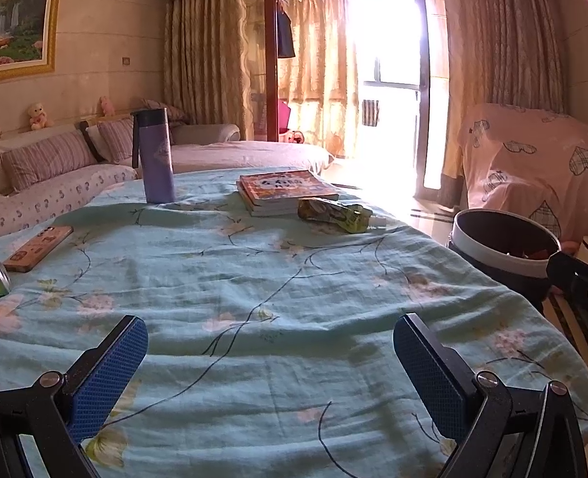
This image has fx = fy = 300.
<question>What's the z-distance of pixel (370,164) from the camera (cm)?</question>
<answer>346.7 centimetres.</answer>
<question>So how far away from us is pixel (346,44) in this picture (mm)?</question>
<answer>3118 millimetres.</answer>
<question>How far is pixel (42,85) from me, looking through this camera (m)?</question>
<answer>1.466 metres.</answer>
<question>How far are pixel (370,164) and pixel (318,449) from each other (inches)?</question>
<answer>141.4 inches.</answer>
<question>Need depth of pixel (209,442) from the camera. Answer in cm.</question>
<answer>15.1 centimetres.</answer>
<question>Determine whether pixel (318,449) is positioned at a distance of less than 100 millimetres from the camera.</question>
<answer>No.</answer>
